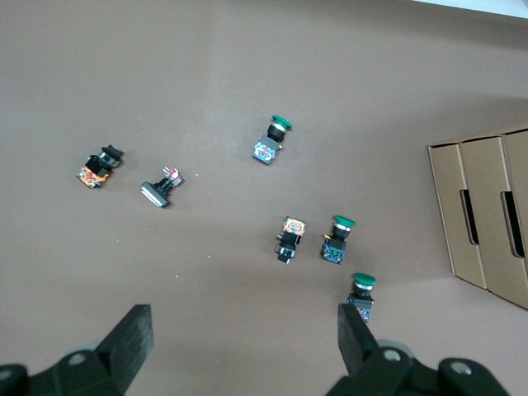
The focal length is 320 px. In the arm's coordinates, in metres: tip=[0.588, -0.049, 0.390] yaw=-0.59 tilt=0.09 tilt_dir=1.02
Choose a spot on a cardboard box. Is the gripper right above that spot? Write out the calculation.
Cardboard box: pixel (479, 169)
Going straight down, the gripper lands at: (258, 226)
Error right in the image ≈ 0.314 m
Error up in the image ≈ 0.089 m
Image right, in the arm's axes = (cos(yaw), sin(yaw)) = (cos(-0.59), sin(-0.59)) = (0.831, -0.556)
Image up, in the arm's axes = (-sin(yaw), cos(yaw)) = (0.556, 0.831)
Move = error right · image right + error up · image up = 0.314 · (0.831, -0.556) + 0.089 · (0.556, 0.831) = (0.310, -0.101) m
Target = tip + move = (0.588, -0.049) + (0.310, -0.101) = (0.898, -0.150) m
Distance to move = √(0.310² + (-0.101)²) = 0.326 m
Lined up (within 0.02 m)? 0.326 ≥ 0.02, so no
